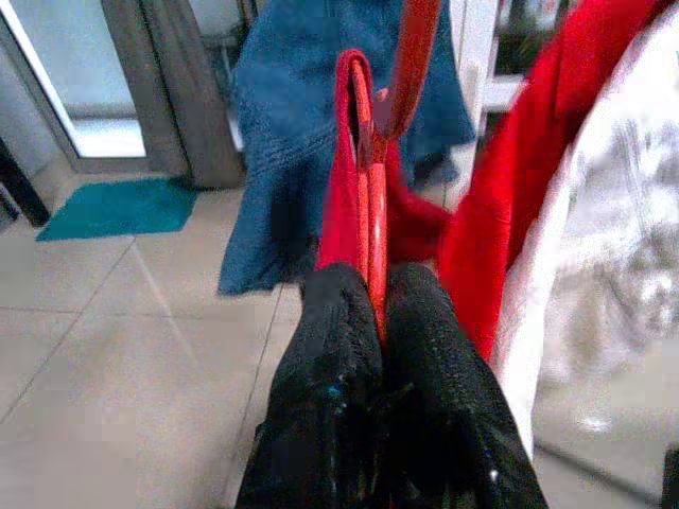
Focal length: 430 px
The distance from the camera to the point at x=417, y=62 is 2.4 inches.
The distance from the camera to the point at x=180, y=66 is 45.4 inches.
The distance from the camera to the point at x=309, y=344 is 2.6 inches.
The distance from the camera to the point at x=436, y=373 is 2.4 inches.
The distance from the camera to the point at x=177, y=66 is 45.3 inches.
